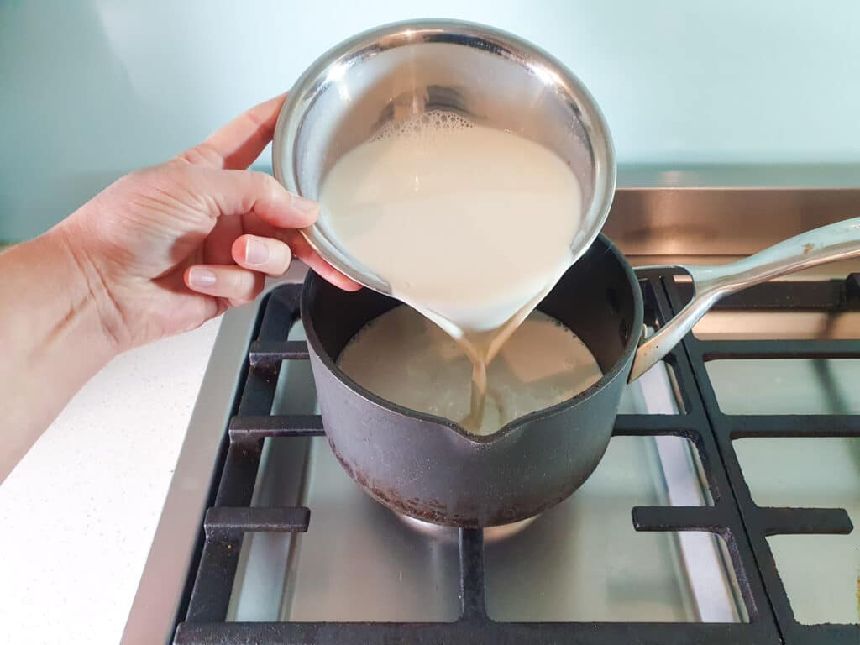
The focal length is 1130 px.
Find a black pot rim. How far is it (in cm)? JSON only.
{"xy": [515, 422], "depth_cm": 53.0}
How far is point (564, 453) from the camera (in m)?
0.56
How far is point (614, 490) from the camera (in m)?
0.66
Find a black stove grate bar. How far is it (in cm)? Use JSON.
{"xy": [240, 469], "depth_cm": 64.1}
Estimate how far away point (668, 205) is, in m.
0.76
